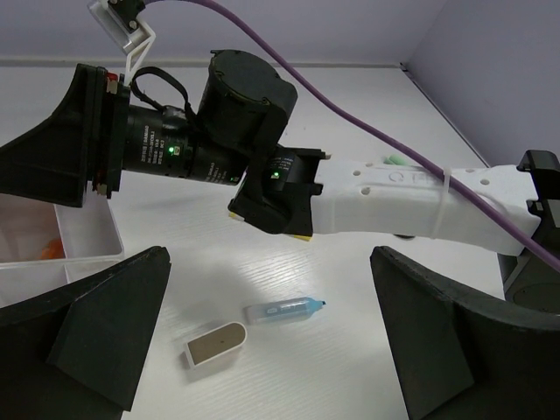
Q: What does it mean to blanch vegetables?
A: Boil them briefly, then cool them in ice water.
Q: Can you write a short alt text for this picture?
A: A black and white robot arm reaches over a white table with a few small items on it.
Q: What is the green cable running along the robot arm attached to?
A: The cable along the arm is purple, not green, and it is tied to the white part of the arm.
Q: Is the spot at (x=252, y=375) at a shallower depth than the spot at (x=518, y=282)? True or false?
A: false
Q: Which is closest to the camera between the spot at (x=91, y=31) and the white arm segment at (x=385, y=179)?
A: the white arm segment at (x=385, y=179)
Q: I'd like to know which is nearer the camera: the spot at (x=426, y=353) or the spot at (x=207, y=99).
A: the spot at (x=426, y=353)
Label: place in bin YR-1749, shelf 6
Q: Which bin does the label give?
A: YR-1749
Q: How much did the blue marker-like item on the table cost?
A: The photo doesn't show its price, so I can't tell.
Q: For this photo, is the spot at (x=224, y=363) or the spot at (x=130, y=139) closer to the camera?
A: the spot at (x=130, y=139)
